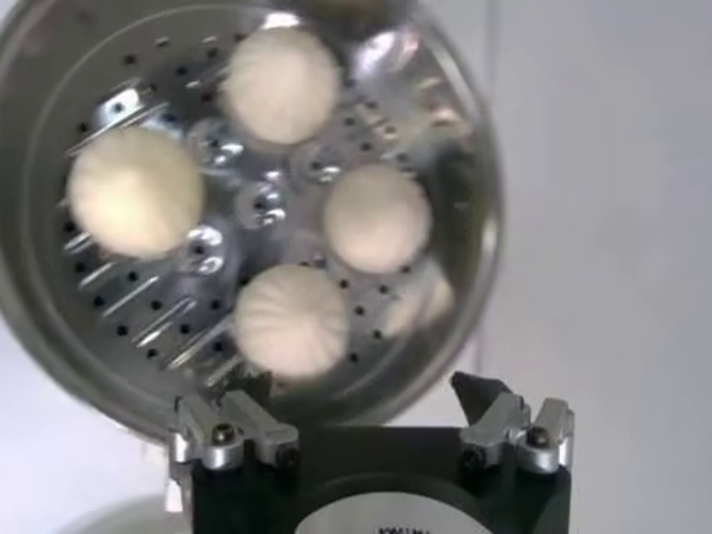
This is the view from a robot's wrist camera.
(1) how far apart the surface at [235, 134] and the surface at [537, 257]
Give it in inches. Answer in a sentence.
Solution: Between the surface at [235, 134] and the surface at [537, 257], the distance is 15.6 inches.
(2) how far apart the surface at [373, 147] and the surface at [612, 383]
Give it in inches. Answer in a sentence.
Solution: Between the surface at [373, 147] and the surface at [612, 383], the distance is 17.5 inches.
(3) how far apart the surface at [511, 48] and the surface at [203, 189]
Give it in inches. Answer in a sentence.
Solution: Between the surface at [511, 48] and the surface at [203, 189], the distance is 18.3 inches.
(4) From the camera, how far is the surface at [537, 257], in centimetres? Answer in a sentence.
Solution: The estimated depth of the surface at [537, 257] from the camera is 57.2 centimetres.
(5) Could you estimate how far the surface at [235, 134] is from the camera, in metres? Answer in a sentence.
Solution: In camera coordinates, the surface at [235, 134] has a depth of 0.325 metres.
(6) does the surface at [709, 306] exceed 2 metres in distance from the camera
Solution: nope
